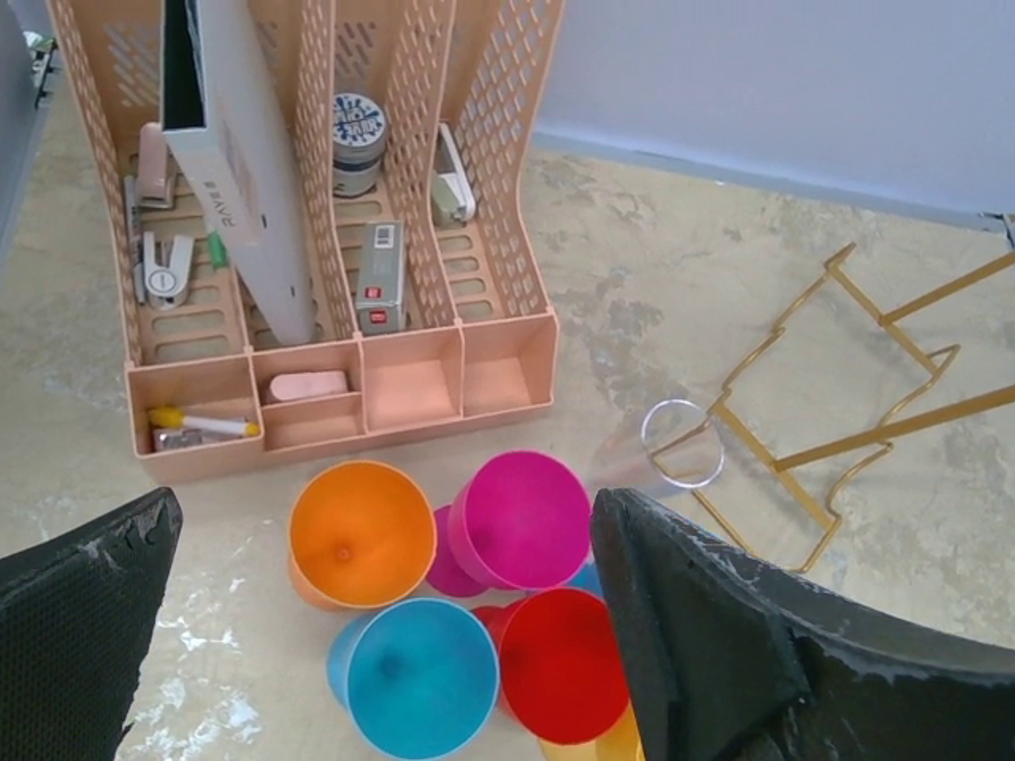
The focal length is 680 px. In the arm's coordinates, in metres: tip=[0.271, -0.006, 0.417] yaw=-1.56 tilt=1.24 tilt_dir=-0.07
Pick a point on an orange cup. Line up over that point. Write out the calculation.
Orange cup: pixel (362, 519)
Where the gripper would land: (303, 626)
Error right in the picture ~ 0.030 m
Error up in the picture ~ 0.064 m
Picture right, in the arm's axes = (cos(yaw), sin(yaw)) = (cos(-1.56), sin(-1.56)) = (0.011, -1.000)
Picture up, in the arm's axes = (-sin(yaw), cos(yaw)) = (1.000, 0.011)
Move = error right * picture right + error up * picture up = 0.030 * (0.011, -1.000) + 0.064 * (1.000, 0.011) = (0.064, -0.029) m
Target = tip + move = (0.271, -0.006) + (0.064, -0.029) = (0.335, -0.035) m
Distance to move = sqrt(0.064**2 + (-0.029)**2) = 0.070 m
Lined up already (within 0.02 m)? 0.070 >= 0.02, so no
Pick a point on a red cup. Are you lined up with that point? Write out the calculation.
Red cup: pixel (562, 677)
Where the gripper would land: (303, 626)
Error right in the picture ~ 0.148 m
Error up in the picture ~ -0.036 m
Picture right, in the arm's axes = (cos(yaw), sin(yaw)) = (cos(-1.56), sin(-1.56)) = (0.011, -1.000)
Picture up, in the arm's axes = (-sin(yaw), cos(yaw)) = (1.000, 0.011)
Move = error right * picture right + error up * picture up = 0.148 * (0.011, -1.000) + (-0.036) * (1.000, 0.011) = (-0.034, -0.148) m
Target = tip + move = (0.271, -0.006) + (-0.034, -0.148) = (0.237, -0.154) m
Distance to move = sqrt((-0.034)**2 + (-0.148)**2) = 0.152 m
Lined up (within 0.02 m)? 0.152 >= 0.02, so no
